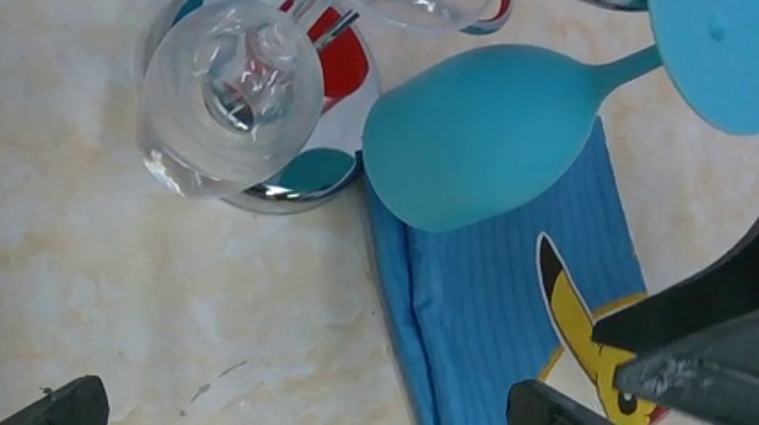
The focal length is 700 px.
[request] Relative to where the hand is now, is the blue cloth at column 474, row 333 left or right? Return JSON.
[reply] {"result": "right"}
[request] Along the gripper's pointing direction, how far is the fingertip plane from the blue disc in cm? Return JSON.
[reply] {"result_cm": 13.5}
[request] Tell me whether the jaws would still fall short of the blue cloth at column 474, row 333 once pushed 40 cm along their axis. Return JSON.
[reply] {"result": false}
[request] Is the tool tip left of the blue disc? Return JSON.
[reply] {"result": true}
